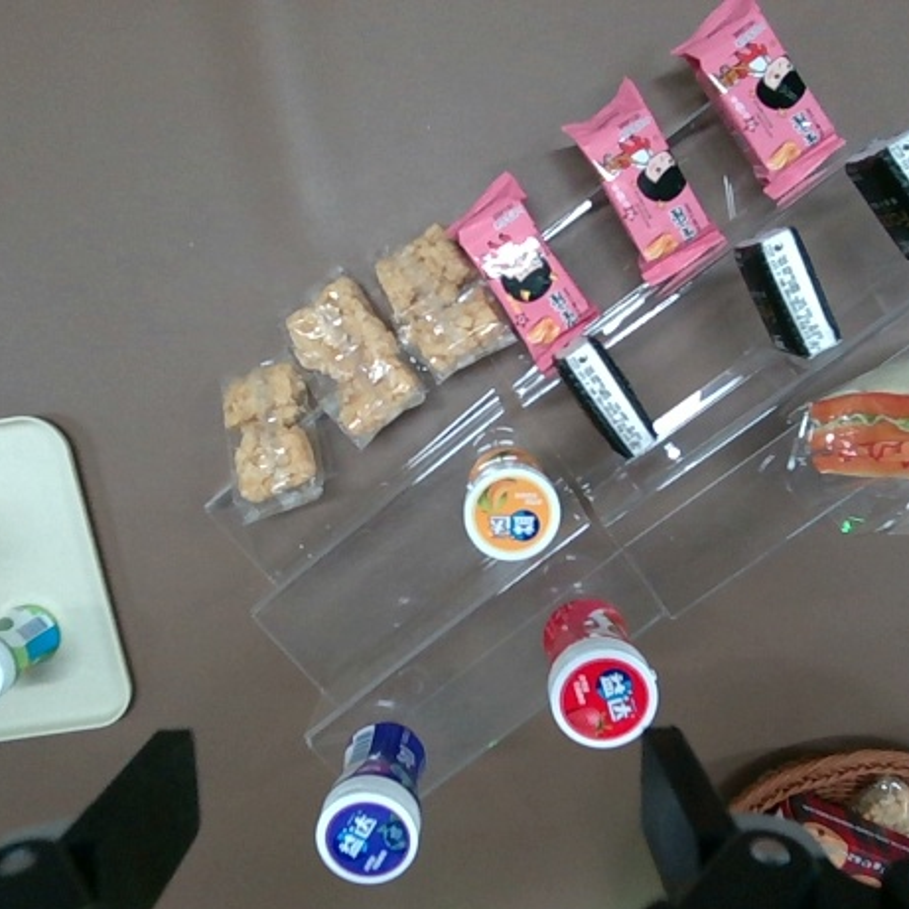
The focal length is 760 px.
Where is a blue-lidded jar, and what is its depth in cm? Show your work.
Pixel: (371, 813)
Endpoints: (358, 883), (390, 722)
Apparent size = sqrt((390 - 358)^2 + (883 - 722)^2) = 164 px
Real size: about 9.3 cm
Distance = focal length * real size / apparent size = 760 * 9.3 / 164 = 43.1 cm
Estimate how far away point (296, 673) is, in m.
0.636
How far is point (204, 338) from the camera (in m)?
0.588
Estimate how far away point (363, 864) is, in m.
0.401
